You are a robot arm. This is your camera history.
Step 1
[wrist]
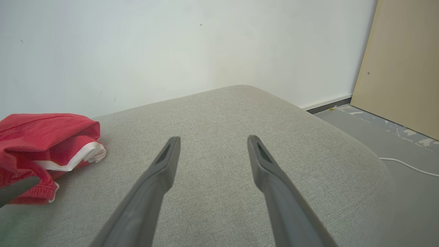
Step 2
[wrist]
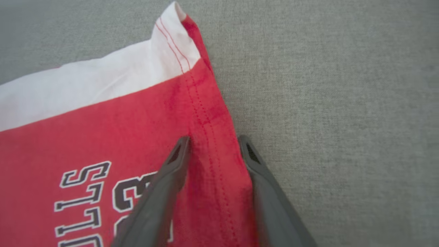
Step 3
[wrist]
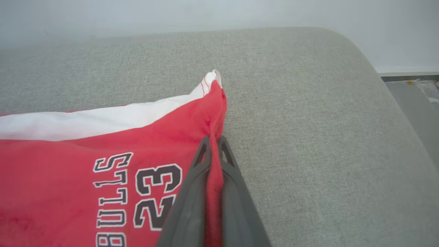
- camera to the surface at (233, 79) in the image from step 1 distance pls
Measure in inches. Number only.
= 29.2
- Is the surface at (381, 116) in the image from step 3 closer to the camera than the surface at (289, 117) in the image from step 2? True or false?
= false
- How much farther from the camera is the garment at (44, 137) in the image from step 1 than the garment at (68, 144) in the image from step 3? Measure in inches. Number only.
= 2.6
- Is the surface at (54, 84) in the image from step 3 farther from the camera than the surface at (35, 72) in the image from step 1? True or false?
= false
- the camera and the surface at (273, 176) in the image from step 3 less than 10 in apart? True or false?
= true
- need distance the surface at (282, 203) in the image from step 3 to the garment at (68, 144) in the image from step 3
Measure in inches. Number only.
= 8.2
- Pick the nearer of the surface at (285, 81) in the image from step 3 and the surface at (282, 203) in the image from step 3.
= surface at (282, 203) in the image from step 3
